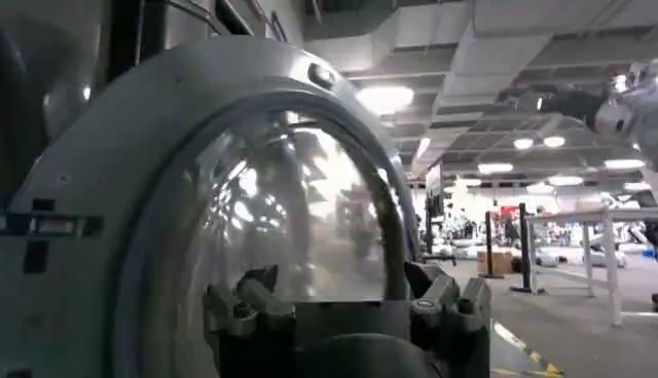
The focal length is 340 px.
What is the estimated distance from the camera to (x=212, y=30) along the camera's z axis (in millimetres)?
475

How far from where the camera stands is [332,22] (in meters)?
5.176

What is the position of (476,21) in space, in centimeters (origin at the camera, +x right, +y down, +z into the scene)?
(215.5, -253.5, 495.3)

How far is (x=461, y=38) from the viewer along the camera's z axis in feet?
19.192

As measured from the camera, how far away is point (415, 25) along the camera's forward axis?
5538mm

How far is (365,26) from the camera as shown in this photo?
5092 millimetres

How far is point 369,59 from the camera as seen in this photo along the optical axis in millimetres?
5706

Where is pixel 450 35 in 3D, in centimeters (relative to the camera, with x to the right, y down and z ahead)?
(207.1, -270.8, 578.1)

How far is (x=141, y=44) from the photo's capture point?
1.284 feet

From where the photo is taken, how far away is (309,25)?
5209 millimetres

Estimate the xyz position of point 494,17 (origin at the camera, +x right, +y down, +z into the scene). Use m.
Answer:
(2.369, -2.534, 4.860)

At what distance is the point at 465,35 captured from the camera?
18.319 ft
